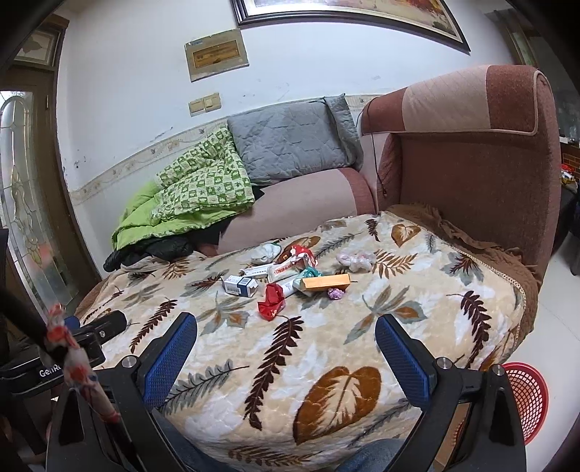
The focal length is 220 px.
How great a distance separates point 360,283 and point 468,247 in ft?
1.124

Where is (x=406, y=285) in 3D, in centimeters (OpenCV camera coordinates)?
(26.1, 7.4, 43.3)

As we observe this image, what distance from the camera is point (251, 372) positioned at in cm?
33.2

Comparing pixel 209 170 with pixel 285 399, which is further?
pixel 209 170

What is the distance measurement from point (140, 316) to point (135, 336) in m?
0.096

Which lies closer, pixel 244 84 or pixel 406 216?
pixel 406 216

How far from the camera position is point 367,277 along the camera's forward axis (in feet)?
1.643

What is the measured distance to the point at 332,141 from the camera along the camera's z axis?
94.2 centimetres

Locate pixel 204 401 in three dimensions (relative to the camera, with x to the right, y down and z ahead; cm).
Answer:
(-13.5, 24.9, 29.0)

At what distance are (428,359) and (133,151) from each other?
55.29 inches

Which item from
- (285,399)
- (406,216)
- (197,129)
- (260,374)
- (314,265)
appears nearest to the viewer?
(285,399)

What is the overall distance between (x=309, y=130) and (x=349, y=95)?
0.402 meters

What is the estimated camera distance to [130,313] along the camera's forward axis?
54.6 centimetres

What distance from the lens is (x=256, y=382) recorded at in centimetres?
31.3

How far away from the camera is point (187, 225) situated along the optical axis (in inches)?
32.99

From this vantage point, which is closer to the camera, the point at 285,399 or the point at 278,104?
the point at 285,399

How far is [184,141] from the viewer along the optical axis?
980mm

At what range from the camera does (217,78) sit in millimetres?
870

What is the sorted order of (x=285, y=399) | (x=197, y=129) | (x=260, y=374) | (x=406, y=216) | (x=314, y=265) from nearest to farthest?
(x=285, y=399) < (x=260, y=374) < (x=314, y=265) < (x=406, y=216) < (x=197, y=129)

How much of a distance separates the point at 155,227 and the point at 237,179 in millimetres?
397

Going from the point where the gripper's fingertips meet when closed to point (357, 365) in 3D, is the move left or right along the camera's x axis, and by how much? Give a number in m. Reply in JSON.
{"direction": "right", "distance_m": 0.109}

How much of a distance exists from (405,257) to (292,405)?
0.455m

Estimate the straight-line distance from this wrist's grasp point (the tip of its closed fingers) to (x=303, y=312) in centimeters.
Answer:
34.0

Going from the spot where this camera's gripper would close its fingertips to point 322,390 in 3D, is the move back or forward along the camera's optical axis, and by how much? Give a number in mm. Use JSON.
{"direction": "forward", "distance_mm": 153}

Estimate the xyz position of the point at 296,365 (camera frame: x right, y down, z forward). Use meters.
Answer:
(0.017, 0.186, 0.331)

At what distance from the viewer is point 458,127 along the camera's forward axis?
42.7cm

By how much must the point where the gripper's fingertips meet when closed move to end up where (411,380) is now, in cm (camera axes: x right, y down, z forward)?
(5.1, 1.6, -6.0)
